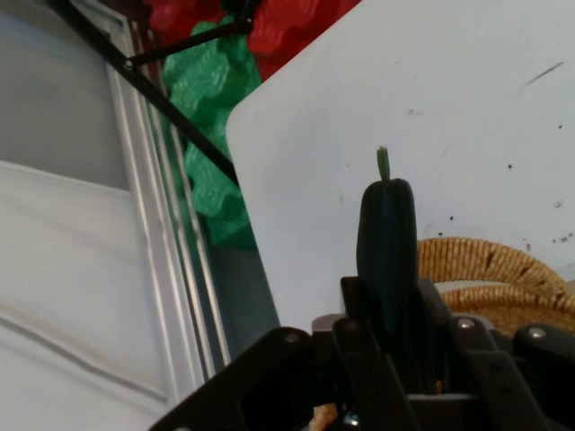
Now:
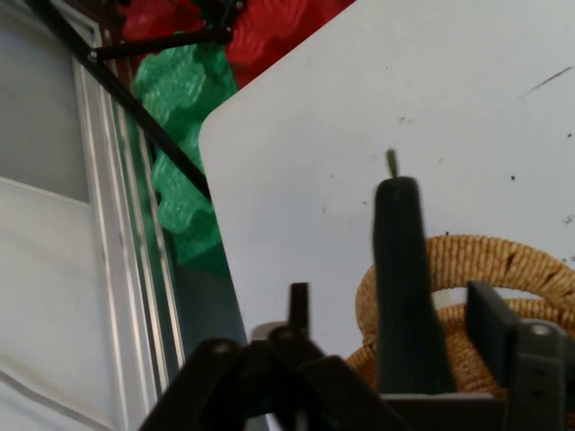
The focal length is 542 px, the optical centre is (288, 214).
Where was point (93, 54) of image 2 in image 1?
[129, 63]
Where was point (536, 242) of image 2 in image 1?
[527, 229]
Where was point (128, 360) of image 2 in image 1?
[173, 333]
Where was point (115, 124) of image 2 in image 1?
[148, 116]
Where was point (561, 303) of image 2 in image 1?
[535, 291]
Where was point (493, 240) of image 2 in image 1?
[476, 241]
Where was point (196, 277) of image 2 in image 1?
[229, 255]
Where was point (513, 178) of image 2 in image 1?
[510, 166]
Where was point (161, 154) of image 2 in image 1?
[191, 144]
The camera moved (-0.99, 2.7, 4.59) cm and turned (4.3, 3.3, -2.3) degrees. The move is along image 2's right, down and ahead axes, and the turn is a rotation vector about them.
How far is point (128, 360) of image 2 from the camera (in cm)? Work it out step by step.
Match in image 1: (173, 333)
Lens distortion: small
Without the rotation = (173, 333) rotated by (-4.3, -3.3, 2.3) degrees = (132, 373)
Shift in y = 373 - 360 = 13 px
Pixels from centre = 373 - 214 = 159 px
Depth = (focal length × move down - pixels from centre × move ahead) / shift = (542 × 2.7 - 159 × 4.59) / 13 = (1463.4 - 729.81) / 13 = 733.59 / 13 = 56.4 cm
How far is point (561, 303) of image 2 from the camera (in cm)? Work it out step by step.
Match in image 1: (535, 291)
Lens distortion: small
Without the rotation = (535, 291) rotated by (-4.3, -3.3, 2.3) degrees = (497, 340)
Shift in x = 497 - 561 = -64 px
Pixels from centre = 497 - 288 = 209 px
Depth = (focal length × move right - pixels from centre × move ahead) / shift = (542 × (-0.99) - 209 × 4.59) / (-64) = (-536.58 - 959.31) / (-64) = -1495.89 / (-64) = 23.4 cm
